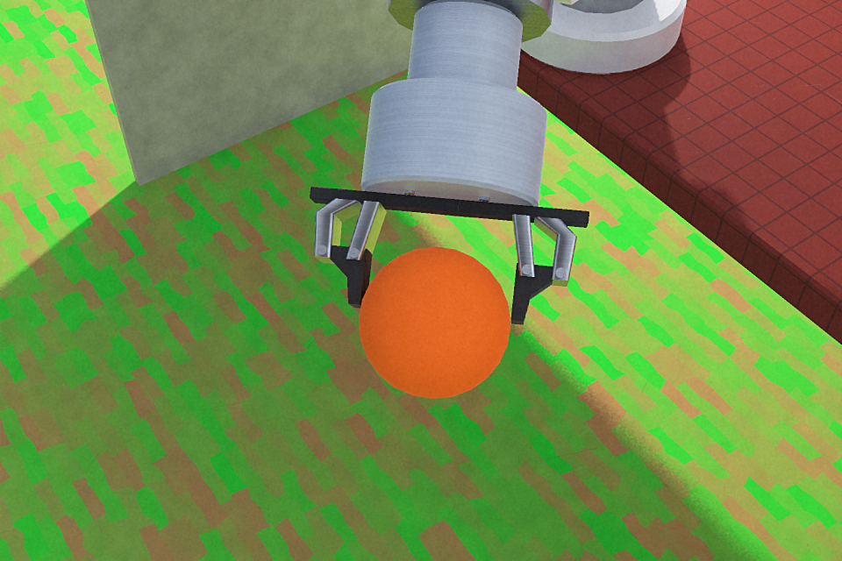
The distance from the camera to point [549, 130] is 2.12 m.
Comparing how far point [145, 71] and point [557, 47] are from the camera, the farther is point [145, 71].
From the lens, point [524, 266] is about 0.46 m away.
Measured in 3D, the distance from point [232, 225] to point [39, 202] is 0.38 m.
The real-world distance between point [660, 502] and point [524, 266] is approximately 1.18 m.
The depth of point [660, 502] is 1.55 m.
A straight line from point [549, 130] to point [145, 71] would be 0.80 m long.
